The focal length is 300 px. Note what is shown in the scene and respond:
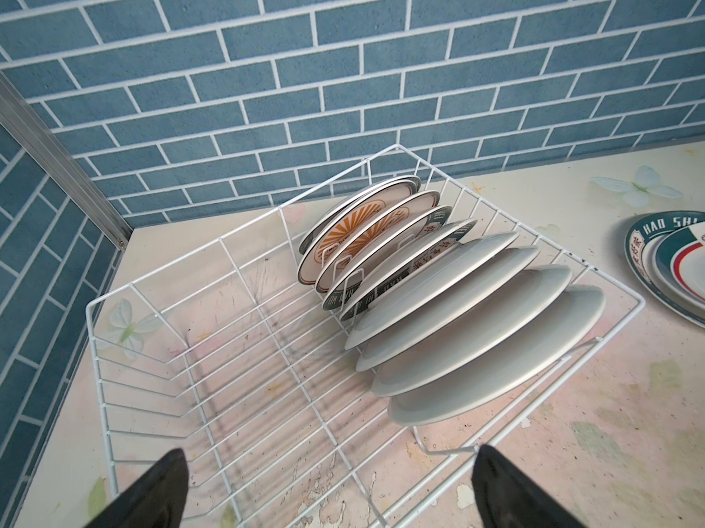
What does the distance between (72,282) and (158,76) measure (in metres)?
0.334

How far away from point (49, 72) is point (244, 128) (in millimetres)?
255

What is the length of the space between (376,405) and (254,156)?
42.9 cm

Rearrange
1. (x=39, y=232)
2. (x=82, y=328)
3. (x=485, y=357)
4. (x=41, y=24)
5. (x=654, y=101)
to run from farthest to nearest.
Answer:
1. (x=654, y=101)
2. (x=82, y=328)
3. (x=39, y=232)
4. (x=41, y=24)
5. (x=485, y=357)

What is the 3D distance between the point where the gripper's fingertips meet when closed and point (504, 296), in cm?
18.3

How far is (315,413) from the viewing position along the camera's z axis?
334 millimetres

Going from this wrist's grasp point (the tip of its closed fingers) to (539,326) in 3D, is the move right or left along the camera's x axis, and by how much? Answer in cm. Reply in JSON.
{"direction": "right", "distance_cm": 13.3}

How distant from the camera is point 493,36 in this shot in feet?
1.517

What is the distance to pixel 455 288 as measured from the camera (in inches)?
9.14

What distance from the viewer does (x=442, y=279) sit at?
23.1 cm

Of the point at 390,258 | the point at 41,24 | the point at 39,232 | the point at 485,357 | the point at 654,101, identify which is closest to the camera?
the point at 485,357

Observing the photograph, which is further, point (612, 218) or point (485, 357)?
point (612, 218)

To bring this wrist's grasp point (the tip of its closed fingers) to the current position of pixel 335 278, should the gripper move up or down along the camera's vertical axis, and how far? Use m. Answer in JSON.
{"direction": "up", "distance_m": 0.042}

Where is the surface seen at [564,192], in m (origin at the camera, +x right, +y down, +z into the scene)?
(0.354, -0.110, 0.546)

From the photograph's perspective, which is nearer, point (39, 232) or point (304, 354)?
point (304, 354)

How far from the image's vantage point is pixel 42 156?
428 mm

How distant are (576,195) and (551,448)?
1.308 ft

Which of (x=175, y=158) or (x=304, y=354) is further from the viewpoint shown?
(x=175, y=158)

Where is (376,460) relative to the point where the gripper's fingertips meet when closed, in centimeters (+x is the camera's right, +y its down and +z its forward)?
(3.3, 13.9, 21.6)

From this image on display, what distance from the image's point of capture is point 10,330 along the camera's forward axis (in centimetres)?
34.7

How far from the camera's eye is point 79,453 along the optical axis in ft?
1.028

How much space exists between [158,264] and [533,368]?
1.786 ft

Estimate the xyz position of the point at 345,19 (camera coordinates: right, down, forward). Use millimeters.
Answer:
(-13, -297, 415)

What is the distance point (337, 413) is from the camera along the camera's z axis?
1.090 feet

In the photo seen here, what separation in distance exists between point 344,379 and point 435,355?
0.173 metres

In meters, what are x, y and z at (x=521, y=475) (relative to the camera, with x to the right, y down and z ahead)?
(0.044, 0.052, 0.078)

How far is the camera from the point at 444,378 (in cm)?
21.2
